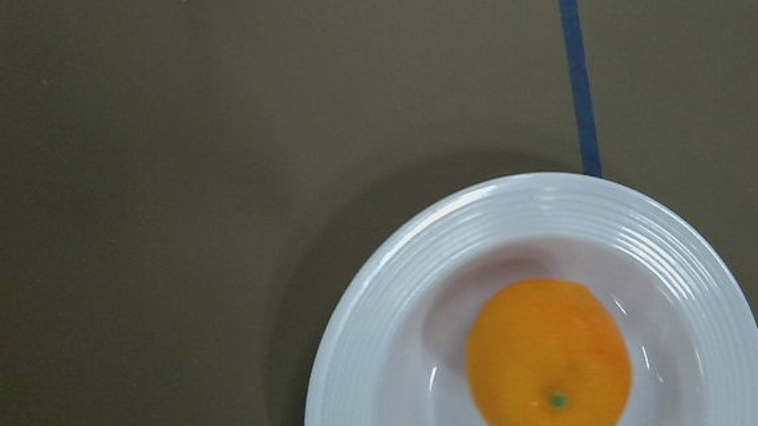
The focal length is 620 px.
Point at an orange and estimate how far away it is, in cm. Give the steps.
Location: (547, 355)
Opposite edges: (466, 365), (629, 365)
Apparent size = 629 - 466 = 163 px
Physical size ≈ 7.2 cm
Distance from the camera = focal length · physical size / apparent size = 620 · 7.2 / 163 = 27.4 cm
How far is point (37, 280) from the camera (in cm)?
28.4
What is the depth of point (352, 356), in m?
0.270
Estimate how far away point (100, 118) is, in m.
0.290
